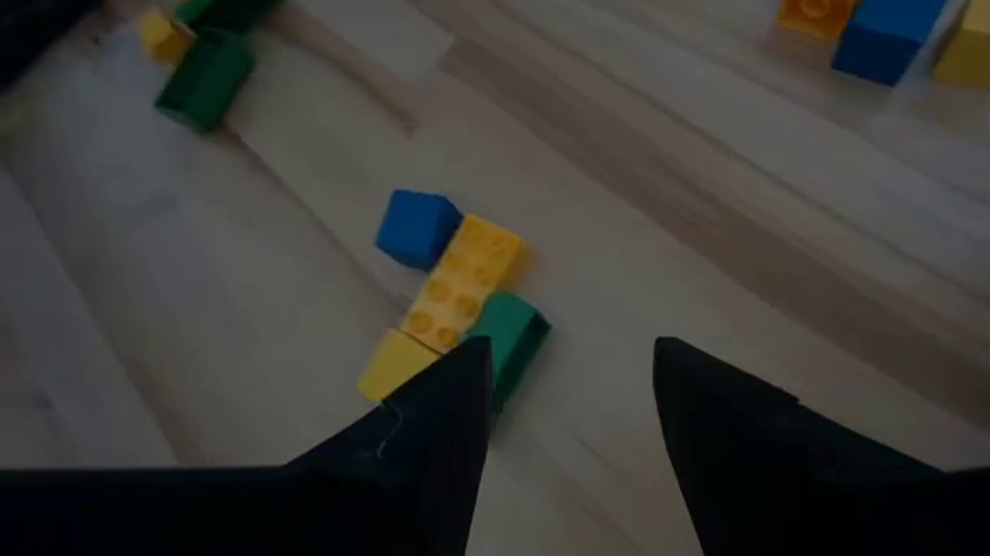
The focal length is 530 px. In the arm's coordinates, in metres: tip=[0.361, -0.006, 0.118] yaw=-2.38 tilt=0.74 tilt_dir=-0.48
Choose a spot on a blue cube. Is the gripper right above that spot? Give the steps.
Blue cube: pixel (901, 8)
Where the gripper would land: (639, 403)
Error right in the picture ~ 0.122 m
Error up in the picture ~ 0.157 m
Picture right, in the arm's axes = (cos(yaw), sin(yaw)) = (cos(-2.38), sin(-2.38)) = (-0.724, -0.690)
Picture up, in the arm's axes = (-sin(yaw), cos(yaw)) = (0.690, -0.724)
Move = error right * picture right + error up * picture up = 0.122 * (-0.724, -0.690) + 0.157 * (0.690, -0.724) = (0.020, -0.198) m
Goal = tip + move = (0.361, -0.006) + (0.020, -0.198) = (0.381, -0.204) m
Length of the move = sqrt(0.020**2 + (-0.198)**2) = 0.199 m
Lined up (within 0.02 m)? 0.199 >= 0.02, so no
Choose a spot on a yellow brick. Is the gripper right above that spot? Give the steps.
Yellow brick: pixel (483, 261)
Where the gripper would land: (639, 403)
Error right in the picture ~ -0.064 m
Error up in the picture ~ 0.063 m
Picture right, in the arm's axes = (cos(yaw), sin(yaw)) = (cos(-2.38), sin(-2.38)) = (-0.724, -0.690)
Picture up, in the arm's axes = (-sin(yaw), cos(yaw)) = (0.690, -0.724)
Move = error right * picture right + error up * picture up = -0.064 * (-0.724, -0.690) + 0.063 * (0.690, -0.724) = (0.090, -0.001) m
Goal = tip + move = (0.361, -0.006) + (0.090, -0.001) = (0.451, -0.007) m
Length of the move = sqrt(0.090**2 + (-0.001)**2) = 0.090 m
Lined up (within 0.02 m)? 0.090 >= 0.02, so no
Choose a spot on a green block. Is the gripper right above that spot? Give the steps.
Green block: pixel (216, 67)
Where the gripper would land: (639, 403)
Error right in the picture ~ -0.248 m
Error up in the picture ~ 0.210 m
Picture right, in the arm's axes = (cos(yaw), sin(yaw)) = (cos(-2.38), sin(-2.38)) = (-0.724, -0.690)
Picture up, in the arm's axes = (-sin(yaw), cos(yaw)) = (0.690, -0.724)
Move = error right * picture right + error up * picture up = -0.248 * (-0.724, -0.690) + 0.210 * (0.690, -0.724) = (0.324, 0.019) m
Goal = tip + move = (0.361, -0.006) + (0.324, 0.019) = (0.685, 0.013) m
Length of the move = sqrt(0.324**2 + 0.019**2) = 0.325 m
Lined up (within 0.02 m)? 0.325 >= 0.02, so no
